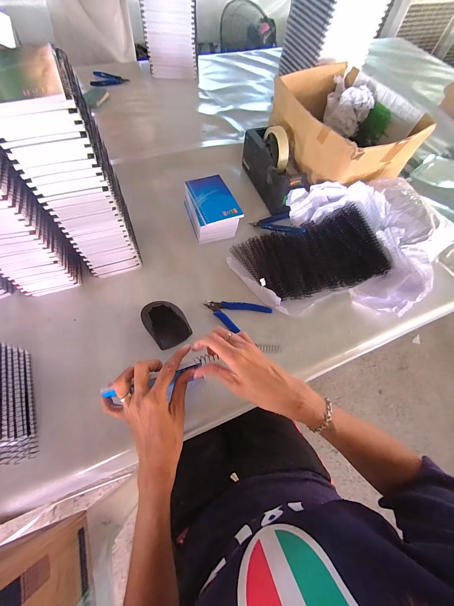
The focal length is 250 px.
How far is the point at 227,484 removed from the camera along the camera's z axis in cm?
42.5

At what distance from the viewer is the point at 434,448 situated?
0.992m

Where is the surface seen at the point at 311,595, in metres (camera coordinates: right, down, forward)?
(0.075, 0.258, 0.219)

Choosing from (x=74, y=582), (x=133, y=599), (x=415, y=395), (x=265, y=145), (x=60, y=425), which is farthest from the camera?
(x=415, y=395)

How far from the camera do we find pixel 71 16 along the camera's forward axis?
31.51 inches

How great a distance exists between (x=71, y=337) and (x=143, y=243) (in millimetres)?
225

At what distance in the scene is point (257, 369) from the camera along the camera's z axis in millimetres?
308

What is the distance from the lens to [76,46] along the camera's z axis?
852mm

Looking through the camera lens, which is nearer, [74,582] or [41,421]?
[41,421]

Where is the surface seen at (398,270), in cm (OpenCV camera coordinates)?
(32.6, -6.2, 47.3)

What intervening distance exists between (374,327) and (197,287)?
338mm

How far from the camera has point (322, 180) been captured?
52.1cm

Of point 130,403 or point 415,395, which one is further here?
point 415,395

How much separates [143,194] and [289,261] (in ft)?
1.304

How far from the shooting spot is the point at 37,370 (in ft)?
1.278

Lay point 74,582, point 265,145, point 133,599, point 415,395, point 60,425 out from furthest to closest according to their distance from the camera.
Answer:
point 415,395
point 265,145
point 74,582
point 60,425
point 133,599

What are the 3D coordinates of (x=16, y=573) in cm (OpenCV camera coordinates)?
(-25.8, 33.2, 30.5)

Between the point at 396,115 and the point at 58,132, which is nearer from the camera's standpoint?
the point at 58,132

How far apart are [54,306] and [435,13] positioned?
215.8 centimetres

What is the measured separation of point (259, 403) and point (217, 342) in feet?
0.305

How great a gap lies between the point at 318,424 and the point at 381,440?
0.322 feet

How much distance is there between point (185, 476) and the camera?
44.9cm

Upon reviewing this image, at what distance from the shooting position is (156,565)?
271 millimetres
